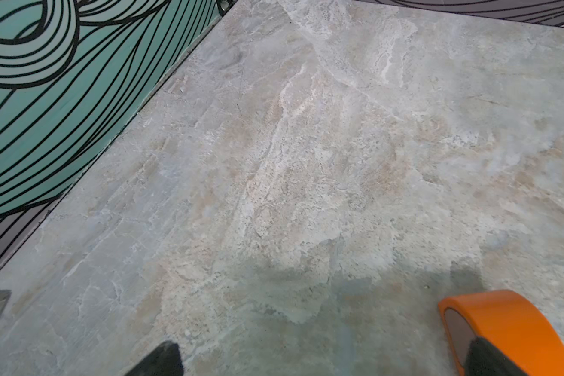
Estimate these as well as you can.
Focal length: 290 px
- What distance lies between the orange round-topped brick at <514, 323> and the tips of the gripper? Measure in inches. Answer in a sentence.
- The fingertips are 3.5in from the orange round-topped brick at <514, 323>.
